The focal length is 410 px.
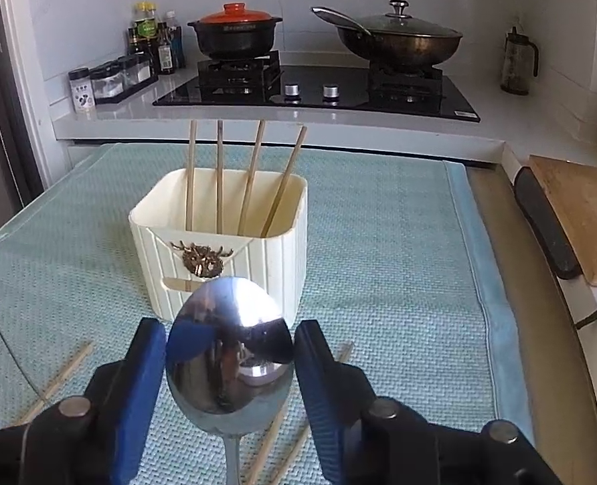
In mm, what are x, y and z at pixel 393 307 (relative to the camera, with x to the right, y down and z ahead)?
(105, 71, 442)

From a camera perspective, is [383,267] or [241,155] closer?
[383,267]

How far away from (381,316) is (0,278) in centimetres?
50.5

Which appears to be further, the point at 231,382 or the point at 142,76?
the point at 142,76

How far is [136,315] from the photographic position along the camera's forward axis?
0.436 metres

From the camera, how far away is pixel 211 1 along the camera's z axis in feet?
3.790

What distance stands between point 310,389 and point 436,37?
2.976 feet

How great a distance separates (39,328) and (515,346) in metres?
0.533

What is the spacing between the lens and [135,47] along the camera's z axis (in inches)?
43.59

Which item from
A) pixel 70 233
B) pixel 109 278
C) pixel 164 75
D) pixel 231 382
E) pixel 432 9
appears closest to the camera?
pixel 231 382

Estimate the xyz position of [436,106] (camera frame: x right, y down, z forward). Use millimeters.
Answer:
(316, -293, 846)

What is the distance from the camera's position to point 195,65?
1282 mm

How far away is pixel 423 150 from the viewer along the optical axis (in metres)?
0.750

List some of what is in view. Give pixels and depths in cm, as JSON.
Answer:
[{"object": "shiny steel spoon", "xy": [228, 351], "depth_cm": 11.4}]

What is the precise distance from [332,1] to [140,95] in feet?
2.138

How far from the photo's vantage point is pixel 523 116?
0.846m

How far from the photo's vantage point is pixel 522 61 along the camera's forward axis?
0.976 meters

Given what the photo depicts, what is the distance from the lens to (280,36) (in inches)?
47.35
